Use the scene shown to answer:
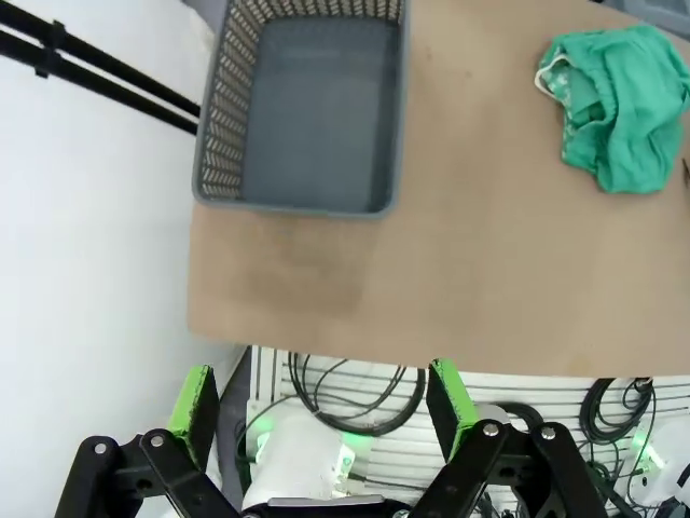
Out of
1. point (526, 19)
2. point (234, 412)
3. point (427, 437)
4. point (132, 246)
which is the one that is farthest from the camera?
point (234, 412)

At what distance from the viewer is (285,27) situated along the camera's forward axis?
498mm

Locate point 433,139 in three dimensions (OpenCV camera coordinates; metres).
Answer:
(0.118, -0.162, 0.493)

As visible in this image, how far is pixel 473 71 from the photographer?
0.48 meters

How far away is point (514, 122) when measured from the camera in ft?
1.57

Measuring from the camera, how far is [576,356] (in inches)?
19.41

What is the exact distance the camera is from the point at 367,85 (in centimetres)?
49.3

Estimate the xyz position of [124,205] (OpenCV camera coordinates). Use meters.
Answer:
(-0.472, -0.121, 0.739)

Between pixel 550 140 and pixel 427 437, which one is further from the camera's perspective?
pixel 427 437

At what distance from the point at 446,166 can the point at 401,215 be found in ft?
0.29

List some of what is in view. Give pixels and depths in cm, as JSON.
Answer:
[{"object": "shorts", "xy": [615, 91], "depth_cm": 37.9}]

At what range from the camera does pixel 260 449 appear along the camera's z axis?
638 mm

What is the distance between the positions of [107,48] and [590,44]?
1.08 m

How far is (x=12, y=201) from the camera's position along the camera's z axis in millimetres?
452

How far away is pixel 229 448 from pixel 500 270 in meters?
1.49

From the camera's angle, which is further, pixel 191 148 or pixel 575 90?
pixel 191 148

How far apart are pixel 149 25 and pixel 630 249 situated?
1443 millimetres

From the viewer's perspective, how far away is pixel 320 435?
640mm
